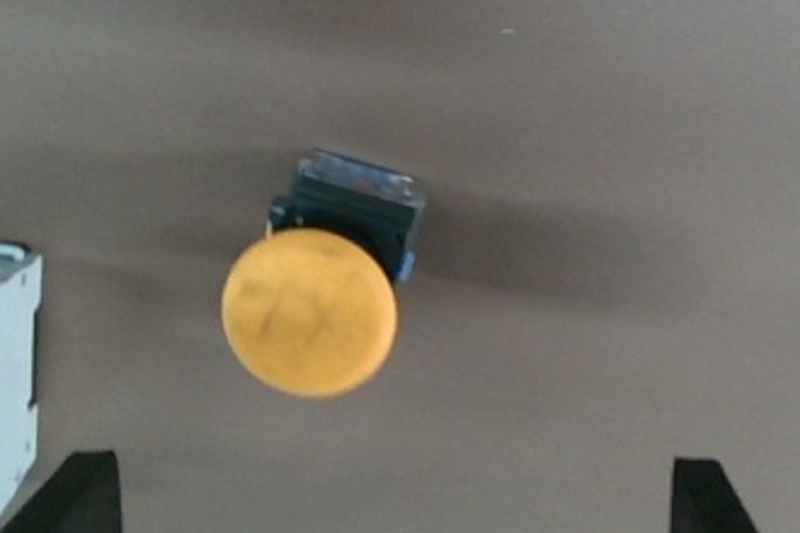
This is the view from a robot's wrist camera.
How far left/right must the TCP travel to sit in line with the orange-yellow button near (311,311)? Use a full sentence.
In the left-right direction, the orange-yellow button near (311,311) is displaced from the claw by 2.3 centimetres left.

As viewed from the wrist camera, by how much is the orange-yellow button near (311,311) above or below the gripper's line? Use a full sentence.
In end-effector coordinates, the vertical delta from the gripper's pointing axis to the orange-yellow button near (311,311) is 1.8 centimetres up.

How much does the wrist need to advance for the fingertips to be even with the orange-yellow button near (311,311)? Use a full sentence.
Along where the gripper points, the separation between its tips and the orange-yellow button near (311,311) is 4.5 centimetres.

